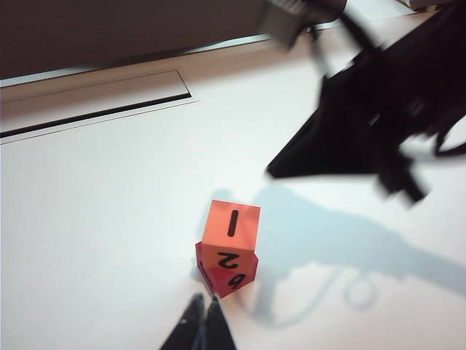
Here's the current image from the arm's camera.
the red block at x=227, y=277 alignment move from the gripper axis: left: 5 millimetres, then down: 179 millimetres
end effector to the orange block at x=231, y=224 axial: 193 millimetres
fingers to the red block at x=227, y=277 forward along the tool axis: 184 millimetres
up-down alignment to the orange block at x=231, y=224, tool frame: down: 118 millimetres
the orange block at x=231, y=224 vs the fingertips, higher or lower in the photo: higher
